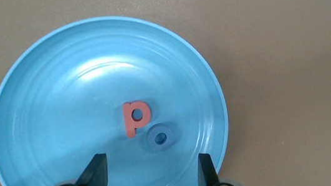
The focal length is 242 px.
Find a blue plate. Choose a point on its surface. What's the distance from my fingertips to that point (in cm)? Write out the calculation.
Where the fingertips would meet: pixel (152, 164), depth ≈ 16.4 cm
Blue plate: pixel (34, 77), depth ≈ 20.2 cm
Ahead = object depth - fingertip depth = 20.2 - 16.4 = 3.8 cm
Right of the fingertips ≈ -10.2 cm
Down from the fingertips ≈ -5.9 cm
Distance = √(ahead² + right² + down²) = √(3.8² + (-10.2)² + (-5.9)²) = 12.4 cm
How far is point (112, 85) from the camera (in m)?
0.219
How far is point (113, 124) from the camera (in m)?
0.221
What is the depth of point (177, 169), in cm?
23.0
